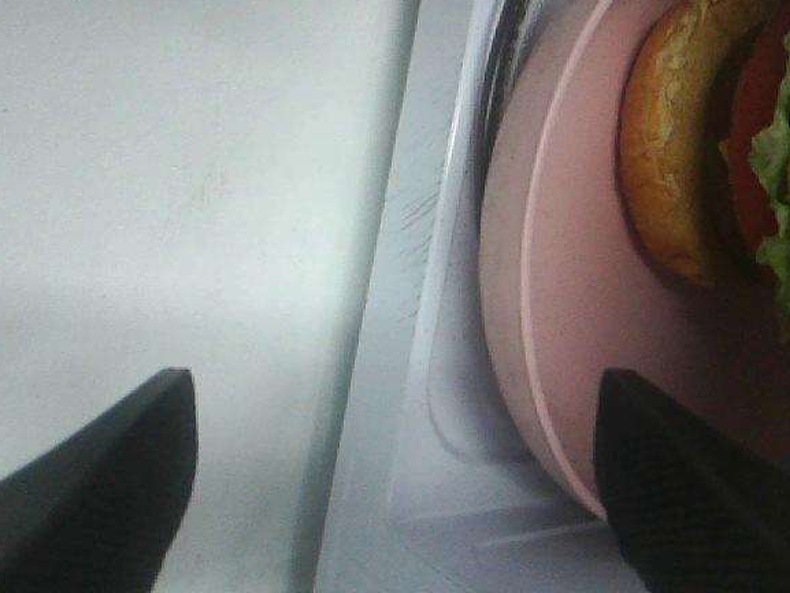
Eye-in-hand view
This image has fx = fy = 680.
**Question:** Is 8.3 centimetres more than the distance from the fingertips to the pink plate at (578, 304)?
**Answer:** No

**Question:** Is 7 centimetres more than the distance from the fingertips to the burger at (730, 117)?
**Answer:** No

